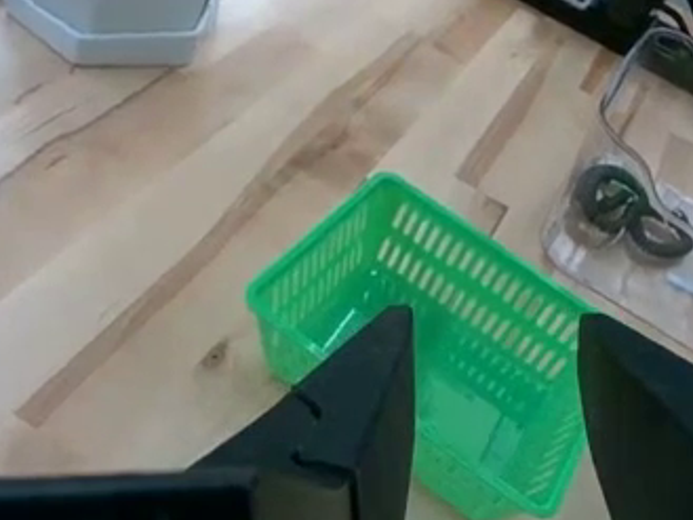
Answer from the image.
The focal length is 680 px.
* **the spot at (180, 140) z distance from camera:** 41.5cm
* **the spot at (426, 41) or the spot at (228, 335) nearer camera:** The spot at (228, 335)
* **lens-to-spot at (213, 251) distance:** 37.0cm
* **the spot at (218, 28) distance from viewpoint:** 49.1cm
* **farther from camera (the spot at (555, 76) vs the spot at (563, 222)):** The spot at (555, 76)
